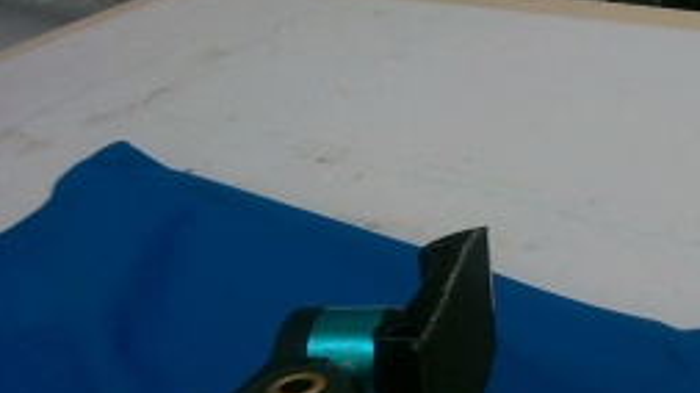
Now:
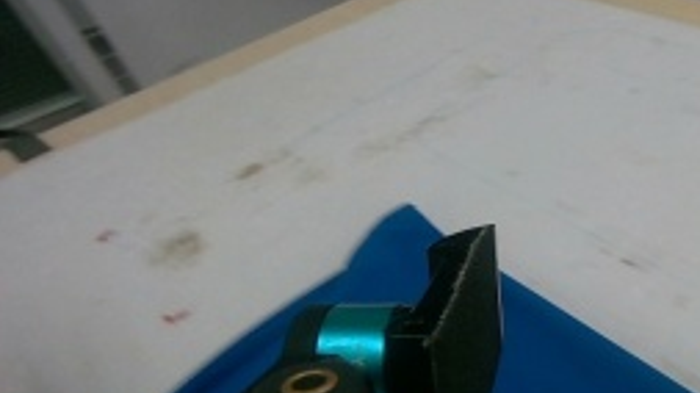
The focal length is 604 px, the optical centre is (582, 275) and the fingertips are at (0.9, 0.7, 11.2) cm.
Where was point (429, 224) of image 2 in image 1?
[145, 156]
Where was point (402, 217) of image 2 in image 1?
[112, 151]
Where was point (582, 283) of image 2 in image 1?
[281, 178]
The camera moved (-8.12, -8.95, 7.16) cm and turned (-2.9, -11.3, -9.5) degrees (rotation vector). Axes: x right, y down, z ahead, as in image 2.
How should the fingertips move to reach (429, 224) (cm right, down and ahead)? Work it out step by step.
Same point in image 1: (145, 156)
Lens distortion: small
Corrected for the turn = (145, 156) rotated by (2.9, 11.3, 9.5) degrees = (325, 84)
Disparity in y = 84 - 224 = -140 px
Pixels from centre = 84 - 275 = -191 px
Depth = (focal length * move down - pixels from centre * move ahead) / disparity = (604 * (-8.95) - (-191) * 7.16) / (-140) = (-5405.8 - (-1367.56)) / (-140) = -4038.24 / (-140) = 28.8 cm
Right of the camera = (x - centre x) * depth / focal length = (429 - 582) * 28.8 / 604 = -7.3 cm
Down from the camera = (y - centre y) * depth / focal length = (224 - 275) * 28.8 / 604 = -2.4 cm
Offset = (right, down, depth) - fingertips = (-7.3, -2.4, 28.8) - (0.9, 0.7, 11.2) = (-8.2, -3.1, 17.6) cm
Would closing now pinch that exact spot? no
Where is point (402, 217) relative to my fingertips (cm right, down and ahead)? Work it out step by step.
Same point in image 1: (112, 151)
Lens distortion: small
Corrected for the turn = (112, 151) rotated by (2.9, 11.3, 9.5) degrees = (300, 76)
Disparity in y = 76 - 217 = -141 px
Pixels from centre = 76 - 275 = -199 px
Depth = (focal length * move down - pixels from centre * move ahead) / disparity = (604 * (-8.95) - (-199) * 7.16) / (-141) = (-5405.8 - (-1424.84)) / (-141) = -3980.96 / (-141) = 28.2 cm
Right of the camera = (x - centre x) * depth / focal length = (402 - 582) * 28.2 / 604 = -8.4 cm
Down from the camera = (y - centre y) * depth / focal length = (217 - 275) * 28.2 / 604 = -2.7 cm
Offset = (right, down, depth) - fingertips = (-8.4, -2.7, 28.2) - (0.9, 0.7, 11.2) = (-9.3, -3.4, 17.0) cm
Would closing now pinch that exact spot? no
